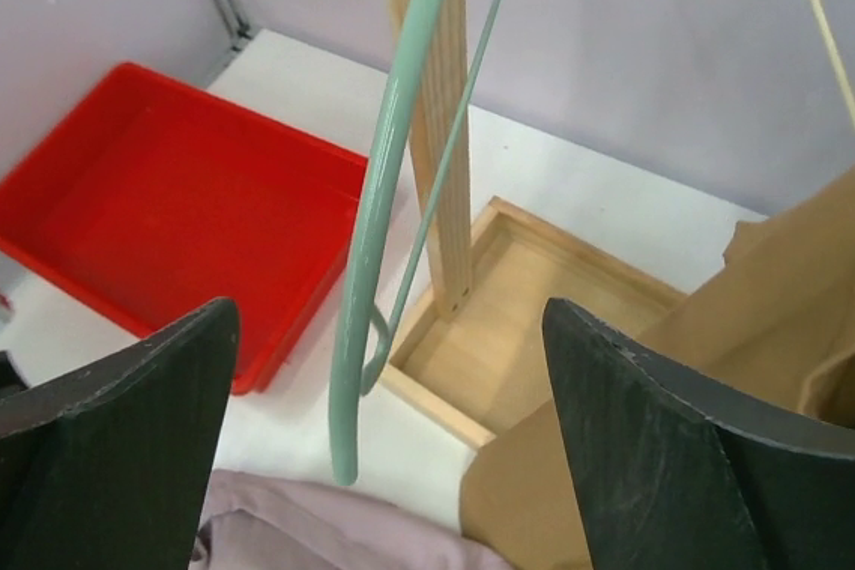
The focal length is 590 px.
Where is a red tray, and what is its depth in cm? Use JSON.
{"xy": [169, 199], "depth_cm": 76.6}
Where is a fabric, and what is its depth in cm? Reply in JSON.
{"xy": [269, 530], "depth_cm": 53.0}
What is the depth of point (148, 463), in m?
0.095
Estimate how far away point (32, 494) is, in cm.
6.5
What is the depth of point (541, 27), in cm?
64.0
